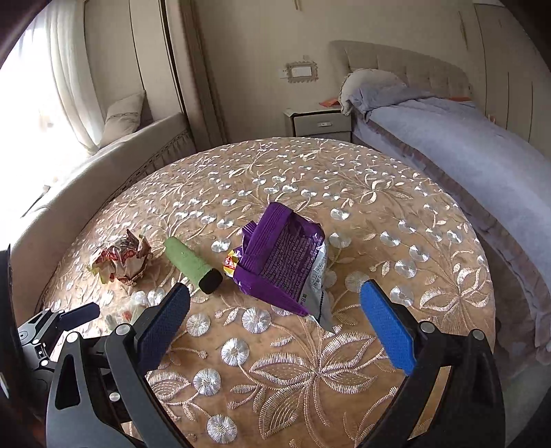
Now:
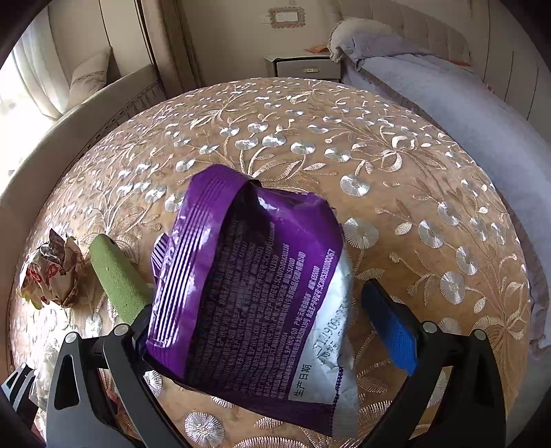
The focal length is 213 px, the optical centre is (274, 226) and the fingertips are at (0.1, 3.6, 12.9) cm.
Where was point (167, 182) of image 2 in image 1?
[217, 211]
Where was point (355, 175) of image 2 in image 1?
[341, 208]
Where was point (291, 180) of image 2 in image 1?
[300, 212]
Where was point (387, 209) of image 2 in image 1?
[359, 226]
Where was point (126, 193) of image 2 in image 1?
[184, 217]
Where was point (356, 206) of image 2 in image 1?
[338, 225]
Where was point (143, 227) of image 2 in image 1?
[201, 237]
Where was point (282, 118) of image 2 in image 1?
[296, 172]
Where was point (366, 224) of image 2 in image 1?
[343, 235]
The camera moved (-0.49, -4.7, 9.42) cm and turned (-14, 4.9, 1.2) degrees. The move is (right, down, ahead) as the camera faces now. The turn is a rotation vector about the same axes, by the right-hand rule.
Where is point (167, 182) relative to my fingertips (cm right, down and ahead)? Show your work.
In image 1: (217, 211)
Lens distortion: too large to triangulate
Depth by eye ≈ 19.0 cm
Right of the camera ≈ -10.7 cm
Down from the camera ≈ -4.4 cm
Offset = (right, down, depth) − fingertips = (-10.7, -4.4, 19.0) − (0.1, 3.6, 12.9) = (-10.8, -8.0, 6.1) cm
Would the fingertips close on that exact spot? no
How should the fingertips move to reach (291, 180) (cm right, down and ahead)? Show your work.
In image 1: (300, 212)
Lens distortion: small
Corrected for the turn = (300, 212) rotated by (14, -4.9, -1.2) degrees = (281, 158)
Disparity in y = 158 − 180 = -22 px
Pixels from centre = 158 − 226 = -68 px
Depth = (focal length × move down − pixels from centre × move ahead) ÷ disparity = (213 × (-4.7) − (-68) × 9.42) ÷ (-22) = (-1001.1 − (-640.56)) ÷ (-22) = -360.54 ÷ (-22) = 16.4 cm
Right of the camera = (x − centre x) × depth ÷ focal length = (291 − 274) × 16.4 ÷ 213 = 1.3 cm
Down from the camera = (y − centre y) × depth ÷ focal length = (180 − 226) × 16.4 ÷ 213 = -3.5 cm
Offset = (right, down, depth) − fingertips = (1.3, -3.5, 16.4) − (0.1, 3.6, 12.9) = (1.2, -7.1, 3.5) cm
Would the fingertips close on that exact spot? no
